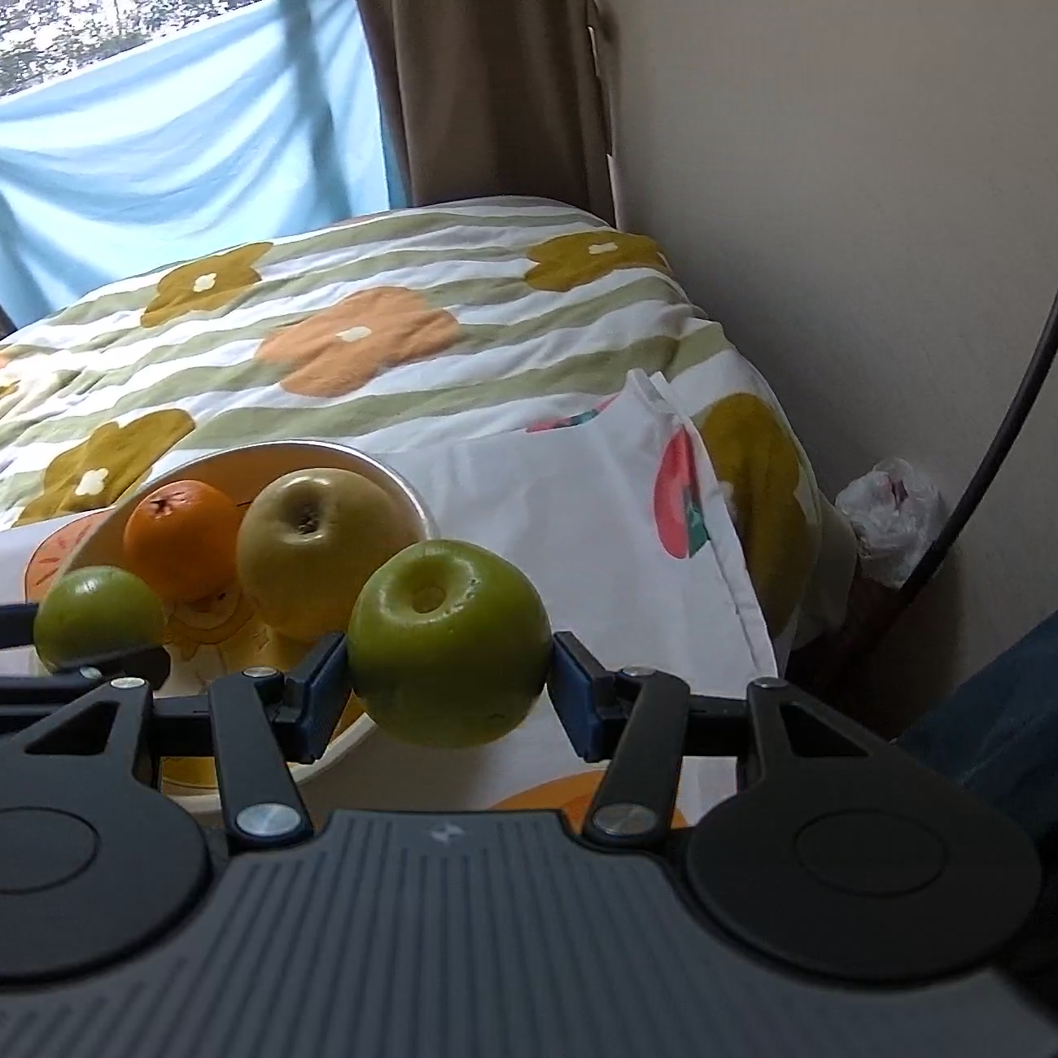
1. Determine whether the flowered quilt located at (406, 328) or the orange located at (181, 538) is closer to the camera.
the orange
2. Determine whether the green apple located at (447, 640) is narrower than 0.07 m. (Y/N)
Y
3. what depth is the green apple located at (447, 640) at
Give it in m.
0.116 m
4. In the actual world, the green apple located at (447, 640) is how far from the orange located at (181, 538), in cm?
18.3 cm
